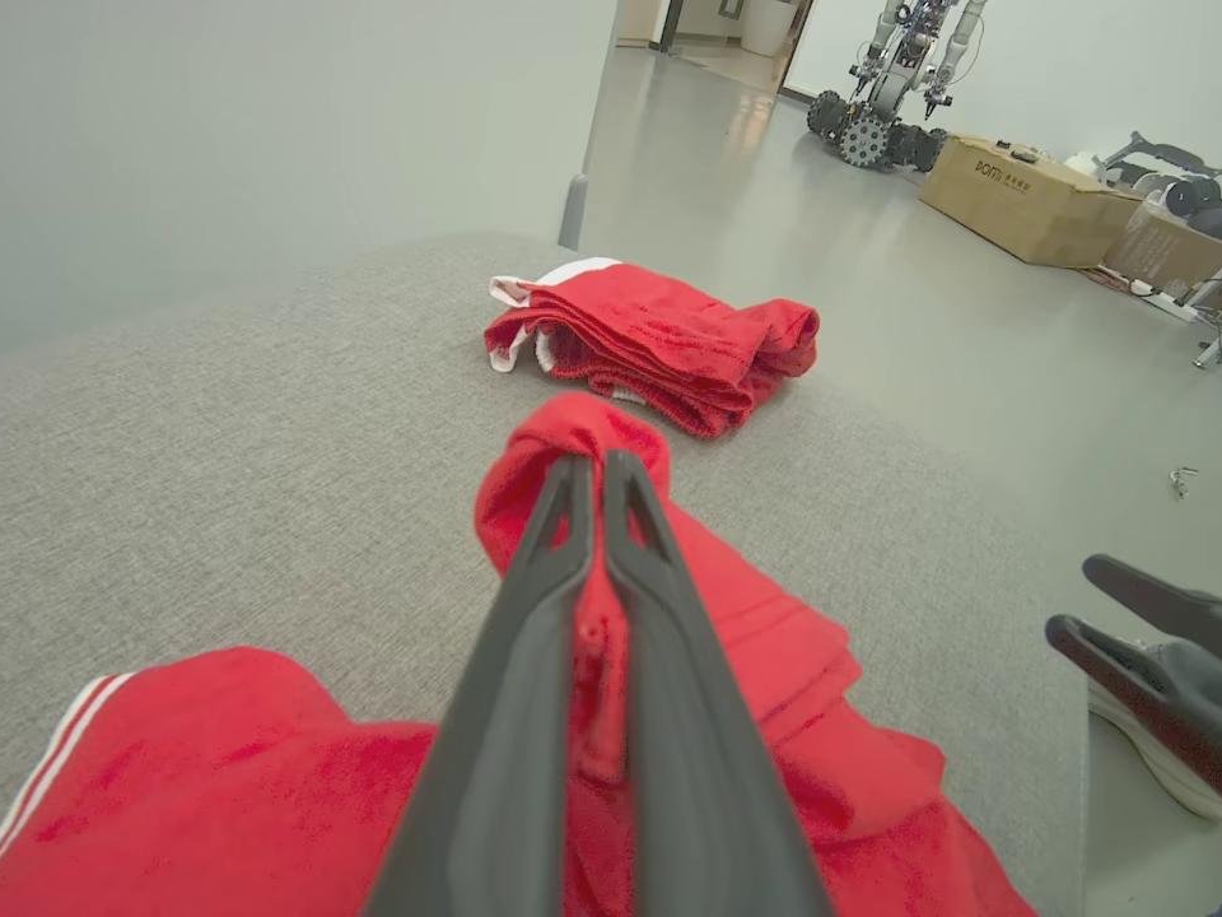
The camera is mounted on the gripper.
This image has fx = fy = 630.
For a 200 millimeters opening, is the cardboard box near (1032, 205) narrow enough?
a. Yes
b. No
b.
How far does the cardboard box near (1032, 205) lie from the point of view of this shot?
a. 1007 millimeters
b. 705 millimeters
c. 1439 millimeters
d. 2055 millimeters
d.
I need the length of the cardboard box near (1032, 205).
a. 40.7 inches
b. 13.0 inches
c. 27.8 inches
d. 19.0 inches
c.
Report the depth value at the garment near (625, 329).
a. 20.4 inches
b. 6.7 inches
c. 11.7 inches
c.
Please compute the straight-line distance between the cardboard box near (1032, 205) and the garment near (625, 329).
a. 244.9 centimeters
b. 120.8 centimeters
a.
